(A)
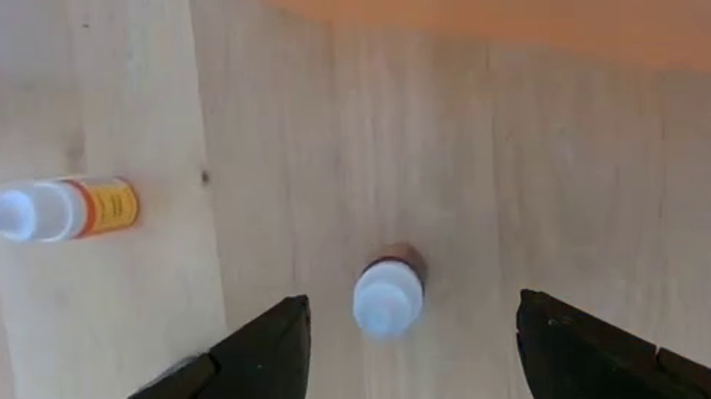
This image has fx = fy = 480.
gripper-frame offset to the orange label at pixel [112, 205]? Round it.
That's 4 in to the left, 0 in up and 2 in forward.

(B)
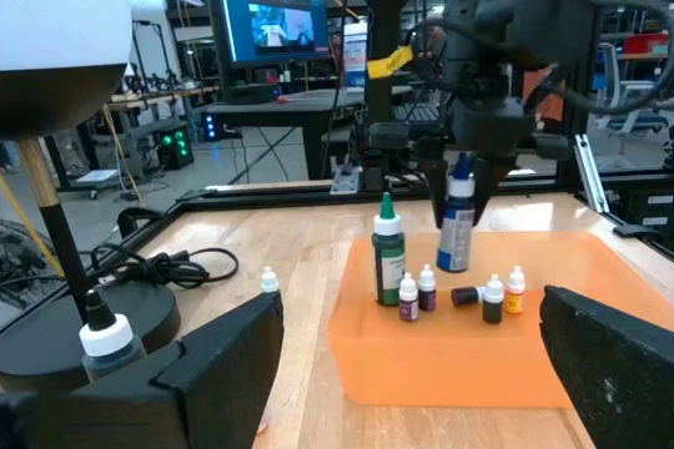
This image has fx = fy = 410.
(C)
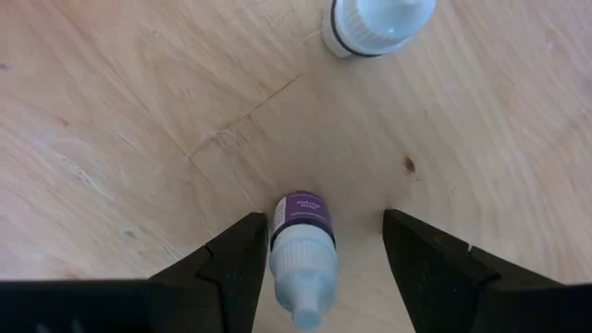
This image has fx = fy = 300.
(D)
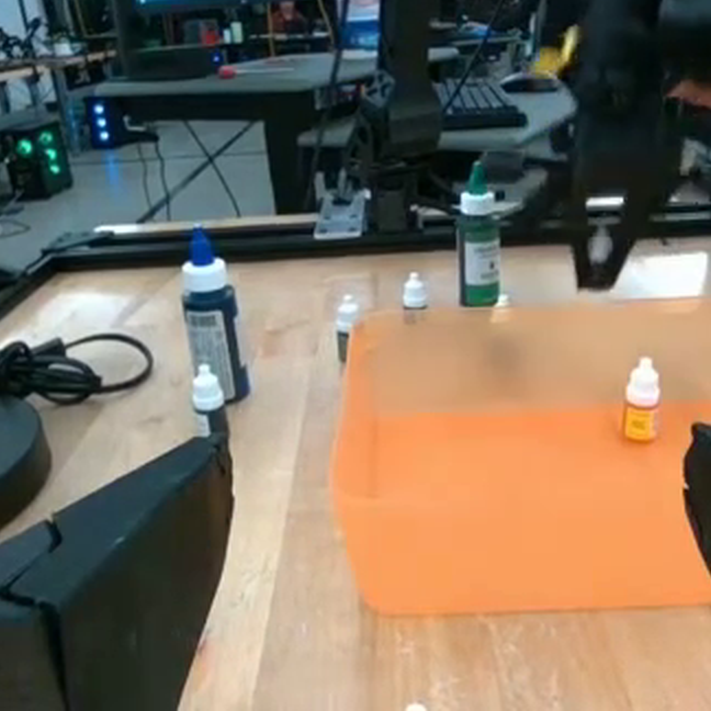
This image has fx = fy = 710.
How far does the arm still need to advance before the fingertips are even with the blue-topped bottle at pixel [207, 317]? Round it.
Roughly 13 in ahead of the tips.

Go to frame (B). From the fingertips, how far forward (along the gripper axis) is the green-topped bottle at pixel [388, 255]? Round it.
Roughly 11 in.

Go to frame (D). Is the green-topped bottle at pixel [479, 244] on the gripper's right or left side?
Looks like right.

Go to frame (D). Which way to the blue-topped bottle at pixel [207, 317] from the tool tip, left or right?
left

